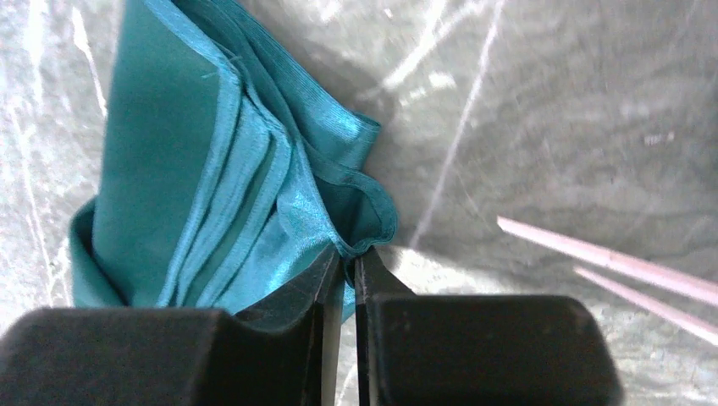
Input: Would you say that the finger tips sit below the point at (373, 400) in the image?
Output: No.
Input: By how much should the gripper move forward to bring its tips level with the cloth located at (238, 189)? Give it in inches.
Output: 1.3 in.
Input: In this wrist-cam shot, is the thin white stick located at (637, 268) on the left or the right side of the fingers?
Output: Right.
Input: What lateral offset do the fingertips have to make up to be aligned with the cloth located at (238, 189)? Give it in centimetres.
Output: 5.5 cm left.
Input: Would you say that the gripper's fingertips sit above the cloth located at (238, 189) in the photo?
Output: No.
